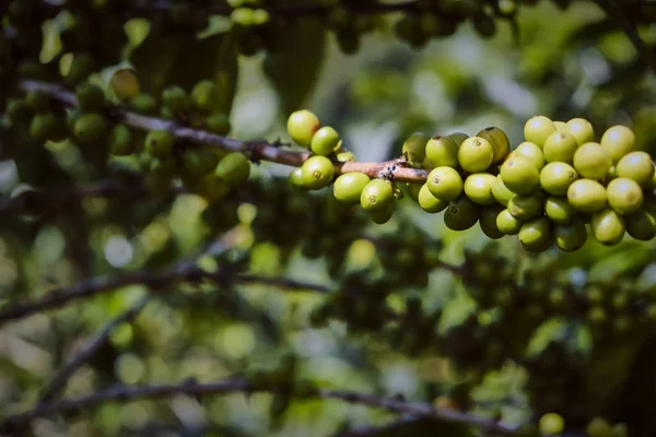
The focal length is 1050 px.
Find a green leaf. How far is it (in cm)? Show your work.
Position in the image: (296, 62)
Endpoints: (284, 115), (311, 18)
Span in the image = √((311 − 284)² + (115 − 18)²) = 101 px
True span ≈ 5.6 cm
Distance from the camera = focal length × true span ÷ span in the image = 1050 × 5.6 ÷ 101 = 58.2 cm
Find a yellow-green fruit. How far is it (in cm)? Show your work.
Position in the image: (587, 196)
Endpoints: (567, 191), (607, 199)
Span in the image = √((607 − 567)² + (199 − 191)²) = 41 px
True span ≈ 1.3 cm
Distance from the camera = focal length × true span ÷ span in the image = 1050 × 1.3 ÷ 41 = 33.3 cm
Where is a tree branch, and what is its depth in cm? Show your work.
Position in the image: (241, 146)
Endpoints: (21, 84), (421, 182)
Span in the image = √((421 − 21)² + (182 − 84)²) = 412 px
True span ≈ 16.2 cm
Distance from the camera = focal length × true span ÷ span in the image = 1050 × 16.2 ÷ 412 = 41.3 cm
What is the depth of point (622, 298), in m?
0.52
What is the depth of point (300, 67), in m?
0.59
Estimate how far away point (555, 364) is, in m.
0.55
